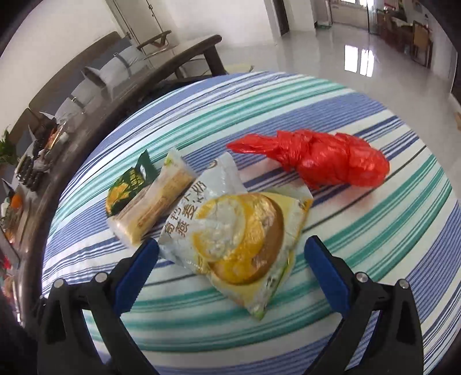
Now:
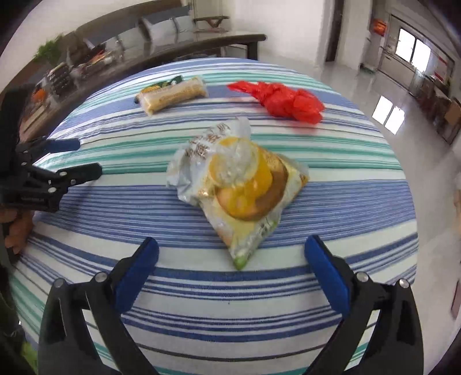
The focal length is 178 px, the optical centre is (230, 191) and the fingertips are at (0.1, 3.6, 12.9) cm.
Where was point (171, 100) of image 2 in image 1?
[154, 217]
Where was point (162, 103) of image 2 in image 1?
[146, 227]
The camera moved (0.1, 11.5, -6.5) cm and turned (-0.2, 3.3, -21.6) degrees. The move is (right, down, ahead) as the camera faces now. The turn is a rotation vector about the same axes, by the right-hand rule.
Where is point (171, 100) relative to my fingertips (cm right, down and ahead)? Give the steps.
Match in image 1: (154, 217)
Lens distortion: too large to triangulate
Depth: about 20.6 cm
Right of the camera: about -7.8 cm
Down from the camera: about -12.1 cm
From the fingertips = (right, down, depth) - fingertips = (-7.8, -12.1, 20.6) - (0.1, 3.6, 12.9) = (-7.9, -15.7, 7.7) cm
Between the fingers? no
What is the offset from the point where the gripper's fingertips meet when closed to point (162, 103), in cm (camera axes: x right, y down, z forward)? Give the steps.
Match in image 1: (146, 227)
Lens distortion: too large to triangulate
Depth: about 20.2 cm
Right of the camera: about -8.9 cm
Down from the camera: about -11.6 cm
From the fingertips = (right, down, depth) - fingertips = (-8.9, -11.6, 20.2) - (0.1, 3.6, 12.9) = (-9.0, -15.2, 7.3) cm
Between the fingers? no
